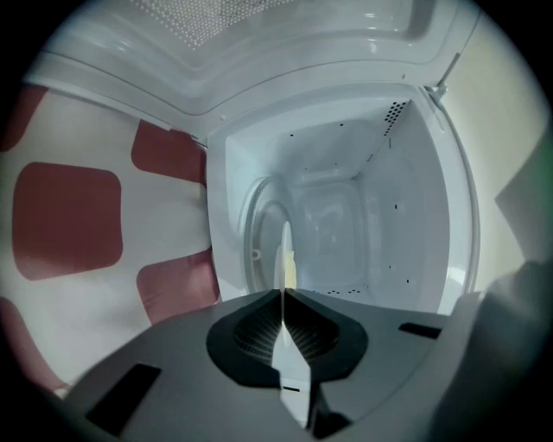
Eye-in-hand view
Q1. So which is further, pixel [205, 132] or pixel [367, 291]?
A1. pixel [367, 291]

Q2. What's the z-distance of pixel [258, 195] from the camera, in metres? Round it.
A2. 0.15 m

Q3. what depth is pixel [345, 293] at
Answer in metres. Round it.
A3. 0.28 m

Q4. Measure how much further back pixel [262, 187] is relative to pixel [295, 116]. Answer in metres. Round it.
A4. 0.06 m

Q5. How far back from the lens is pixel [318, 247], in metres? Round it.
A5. 0.34 m

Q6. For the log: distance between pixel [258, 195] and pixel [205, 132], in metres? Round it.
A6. 0.09 m

